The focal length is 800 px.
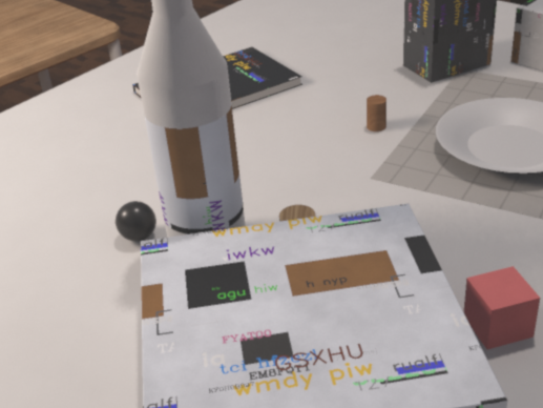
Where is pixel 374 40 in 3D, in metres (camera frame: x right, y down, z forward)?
(0.150, -0.237, 1.170)

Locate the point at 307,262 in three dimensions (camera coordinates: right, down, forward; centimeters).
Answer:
(3.0, 4.8, 66.4)

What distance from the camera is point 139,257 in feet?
2.560

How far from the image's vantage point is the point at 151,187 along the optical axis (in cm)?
88.2

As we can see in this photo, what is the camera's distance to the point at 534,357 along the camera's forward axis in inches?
24.86

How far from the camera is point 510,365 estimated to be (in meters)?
0.626

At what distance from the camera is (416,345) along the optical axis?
1.886 feet

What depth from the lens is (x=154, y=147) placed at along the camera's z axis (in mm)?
700

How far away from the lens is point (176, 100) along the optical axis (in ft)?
2.162

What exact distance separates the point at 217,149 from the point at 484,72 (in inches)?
20.00

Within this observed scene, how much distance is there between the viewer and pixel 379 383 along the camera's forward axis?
54.8 cm

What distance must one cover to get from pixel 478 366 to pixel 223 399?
179 millimetres

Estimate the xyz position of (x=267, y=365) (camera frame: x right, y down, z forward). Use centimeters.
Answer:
(-0.3, 11.5, 57.0)

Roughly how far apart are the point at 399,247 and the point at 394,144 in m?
0.273

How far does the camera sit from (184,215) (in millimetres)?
725
